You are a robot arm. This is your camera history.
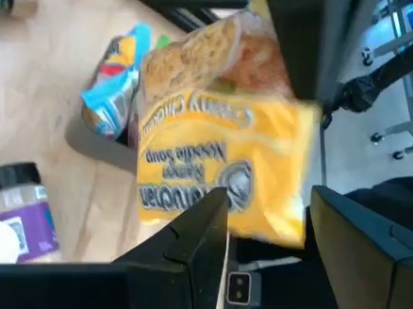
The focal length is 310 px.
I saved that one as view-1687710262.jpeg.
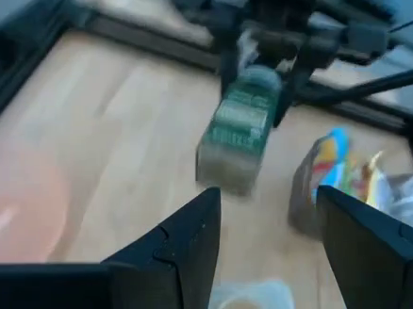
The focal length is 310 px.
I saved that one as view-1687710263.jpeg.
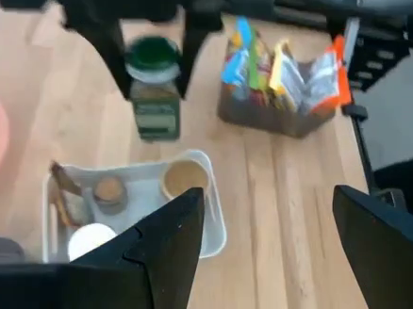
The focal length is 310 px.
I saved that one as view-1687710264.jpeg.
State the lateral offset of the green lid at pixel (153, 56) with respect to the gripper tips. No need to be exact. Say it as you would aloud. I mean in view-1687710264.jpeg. Left: eight centimetres
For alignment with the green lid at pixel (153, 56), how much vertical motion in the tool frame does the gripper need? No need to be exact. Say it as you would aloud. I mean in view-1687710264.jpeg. Up: four centimetres
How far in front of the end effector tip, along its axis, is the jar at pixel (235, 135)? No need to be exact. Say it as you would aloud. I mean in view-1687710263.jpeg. Ten centimetres
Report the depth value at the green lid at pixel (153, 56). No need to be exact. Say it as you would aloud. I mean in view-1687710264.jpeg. Twenty-four centimetres
